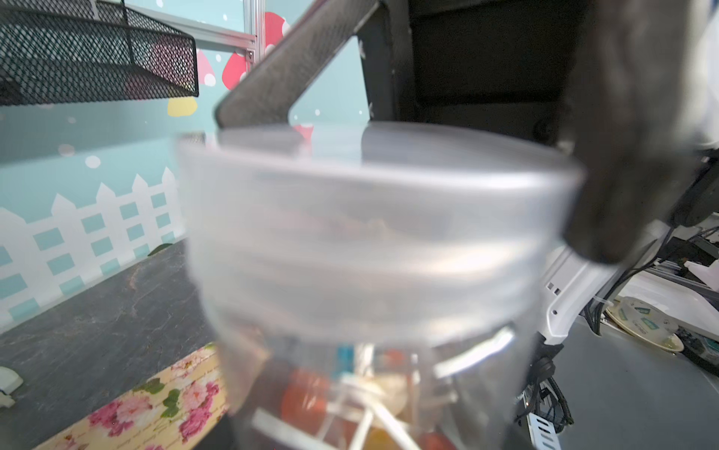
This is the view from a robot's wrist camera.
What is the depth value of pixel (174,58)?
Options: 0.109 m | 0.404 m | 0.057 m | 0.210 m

0.404 m

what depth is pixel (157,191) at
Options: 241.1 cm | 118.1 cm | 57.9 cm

57.9 cm

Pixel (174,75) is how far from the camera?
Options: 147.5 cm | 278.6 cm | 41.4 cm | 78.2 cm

41.4 cm

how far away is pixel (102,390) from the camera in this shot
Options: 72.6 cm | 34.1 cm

34.1 cm

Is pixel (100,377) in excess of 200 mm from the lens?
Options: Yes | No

Yes

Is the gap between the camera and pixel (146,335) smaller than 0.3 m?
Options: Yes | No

No

